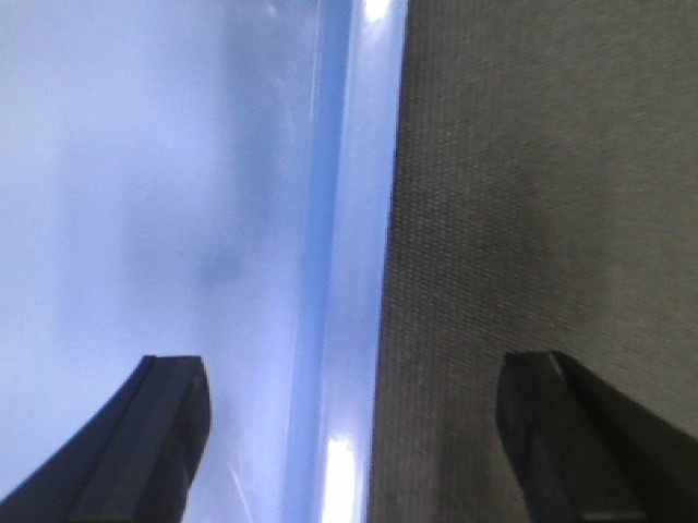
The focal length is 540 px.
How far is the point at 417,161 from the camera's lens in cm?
21.1

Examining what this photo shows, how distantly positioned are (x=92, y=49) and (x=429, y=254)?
0.147 meters

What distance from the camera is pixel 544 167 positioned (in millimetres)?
212

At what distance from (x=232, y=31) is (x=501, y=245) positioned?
0.132 meters

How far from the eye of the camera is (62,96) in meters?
0.196

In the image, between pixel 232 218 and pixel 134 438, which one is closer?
pixel 134 438

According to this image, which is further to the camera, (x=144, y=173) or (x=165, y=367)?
(x=144, y=173)

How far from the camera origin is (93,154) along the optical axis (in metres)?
0.200

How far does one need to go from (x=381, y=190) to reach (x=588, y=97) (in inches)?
4.33

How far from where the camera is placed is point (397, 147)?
211 mm

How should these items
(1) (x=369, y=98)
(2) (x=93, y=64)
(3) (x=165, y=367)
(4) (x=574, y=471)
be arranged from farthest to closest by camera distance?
(2) (x=93, y=64) → (1) (x=369, y=98) → (3) (x=165, y=367) → (4) (x=574, y=471)

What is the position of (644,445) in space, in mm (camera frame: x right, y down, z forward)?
(41, 28, 75)

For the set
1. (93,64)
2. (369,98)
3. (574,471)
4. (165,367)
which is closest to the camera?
(574,471)

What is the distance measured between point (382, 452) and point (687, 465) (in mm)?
161

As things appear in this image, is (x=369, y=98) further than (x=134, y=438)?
Yes

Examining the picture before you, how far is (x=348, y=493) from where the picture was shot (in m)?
0.157

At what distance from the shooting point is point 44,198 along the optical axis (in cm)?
19.8

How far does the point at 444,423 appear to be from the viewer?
218mm

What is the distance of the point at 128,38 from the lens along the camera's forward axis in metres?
0.199

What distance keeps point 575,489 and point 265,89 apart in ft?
0.573

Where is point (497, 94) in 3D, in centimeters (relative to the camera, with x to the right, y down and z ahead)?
(5.8, -5.8, 21.0)

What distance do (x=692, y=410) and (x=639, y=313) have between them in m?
0.041

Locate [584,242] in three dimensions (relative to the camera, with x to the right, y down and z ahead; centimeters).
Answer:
(9.4, -0.1, 21.5)
